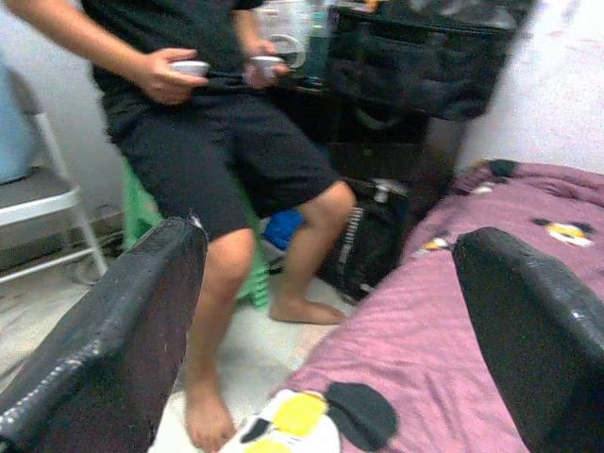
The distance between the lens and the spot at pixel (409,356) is 57 centimeters.
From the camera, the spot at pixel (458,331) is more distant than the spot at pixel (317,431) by 17 centimeters.
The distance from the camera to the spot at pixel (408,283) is 74 centimeters.
